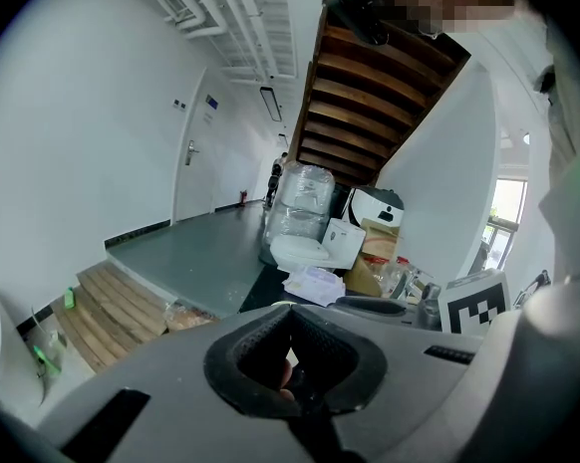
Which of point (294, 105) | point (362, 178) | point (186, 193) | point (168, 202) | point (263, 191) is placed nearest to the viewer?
point (168, 202)

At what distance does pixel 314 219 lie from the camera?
1494 mm

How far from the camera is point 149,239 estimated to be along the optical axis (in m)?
1.367

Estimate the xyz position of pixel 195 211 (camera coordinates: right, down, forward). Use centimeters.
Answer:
(-161.3, -34.6, 232.9)

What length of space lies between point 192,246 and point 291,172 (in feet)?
4.454

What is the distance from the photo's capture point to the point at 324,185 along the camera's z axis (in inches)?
56.19

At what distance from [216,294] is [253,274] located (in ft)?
1.427

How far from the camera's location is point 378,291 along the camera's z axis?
85.6 cm

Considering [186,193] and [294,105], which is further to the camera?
[294,105]

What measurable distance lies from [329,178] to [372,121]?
3.460 ft

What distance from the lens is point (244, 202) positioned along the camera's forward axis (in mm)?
4210

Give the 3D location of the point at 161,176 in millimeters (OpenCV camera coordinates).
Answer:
(-1532, -664, 1429)

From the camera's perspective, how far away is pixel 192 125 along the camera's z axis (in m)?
1.556

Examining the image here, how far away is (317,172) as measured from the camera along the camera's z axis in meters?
1.404

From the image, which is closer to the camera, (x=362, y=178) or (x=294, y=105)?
(x=362, y=178)

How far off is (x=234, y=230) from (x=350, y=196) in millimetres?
1750

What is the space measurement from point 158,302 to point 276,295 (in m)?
1.107

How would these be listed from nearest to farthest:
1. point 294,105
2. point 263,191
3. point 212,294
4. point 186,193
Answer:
1. point 212,294
2. point 186,193
3. point 294,105
4. point 263,191

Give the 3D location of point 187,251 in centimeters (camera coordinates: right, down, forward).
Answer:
(-109.4, 21.2, 142.6)

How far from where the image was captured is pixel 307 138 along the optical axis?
2.061 m

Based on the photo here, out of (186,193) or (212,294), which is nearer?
(212,294)

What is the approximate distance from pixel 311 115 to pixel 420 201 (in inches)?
64.33

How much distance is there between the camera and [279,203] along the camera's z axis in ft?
4.942
